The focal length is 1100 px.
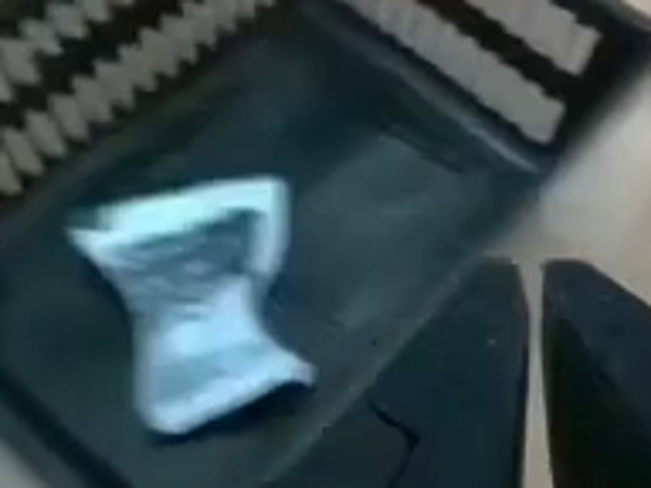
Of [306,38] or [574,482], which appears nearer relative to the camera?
[574,482]

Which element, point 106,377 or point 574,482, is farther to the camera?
point 106,377

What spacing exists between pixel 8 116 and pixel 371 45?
0.326 feet

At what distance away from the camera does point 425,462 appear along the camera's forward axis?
0.067 meters

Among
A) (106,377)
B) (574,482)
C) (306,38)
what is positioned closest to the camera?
(574,482)

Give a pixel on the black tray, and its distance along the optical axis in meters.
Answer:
[466, 15], 0.273 meters

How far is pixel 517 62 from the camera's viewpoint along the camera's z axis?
0.271 m

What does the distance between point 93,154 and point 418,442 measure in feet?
0.721

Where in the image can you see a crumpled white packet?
(181,293)

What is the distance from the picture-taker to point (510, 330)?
8.8 cm

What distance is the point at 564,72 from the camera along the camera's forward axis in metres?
0.261

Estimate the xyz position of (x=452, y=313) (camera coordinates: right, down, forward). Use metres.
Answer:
(0.011, 0.006, 0.092)

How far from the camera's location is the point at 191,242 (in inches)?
10.32

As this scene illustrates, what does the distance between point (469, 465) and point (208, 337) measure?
18.7 centimetres

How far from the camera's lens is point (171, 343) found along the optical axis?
25.0cm

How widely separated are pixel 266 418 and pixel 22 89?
91mm

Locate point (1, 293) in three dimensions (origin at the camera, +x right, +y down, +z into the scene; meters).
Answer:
(-0.072, 0.010, 0.259)

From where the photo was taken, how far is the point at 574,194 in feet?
0.925

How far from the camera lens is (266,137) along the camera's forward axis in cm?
28.5
